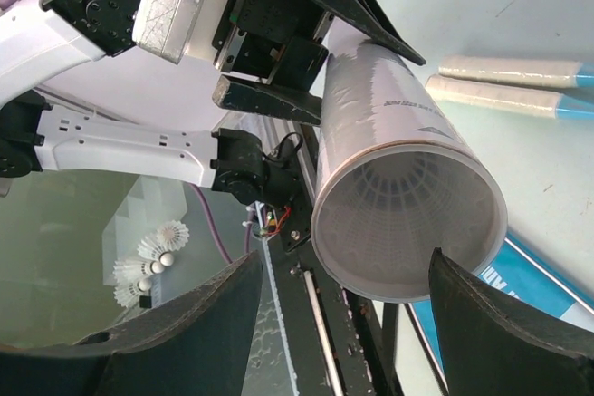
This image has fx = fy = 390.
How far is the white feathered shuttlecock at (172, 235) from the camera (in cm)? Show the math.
True size ≈ 6.1 cm
Opposite edges: (162, 246), (183, 224)
Size in the image = √((183 - 162)² + (246 - 224)²) = 30 px
Distance from the camera = focal length · true size / size in the image = 390 · 6.1 / 30 = 79.3 cm
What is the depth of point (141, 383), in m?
0.06
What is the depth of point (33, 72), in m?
0.34
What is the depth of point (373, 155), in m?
0.12
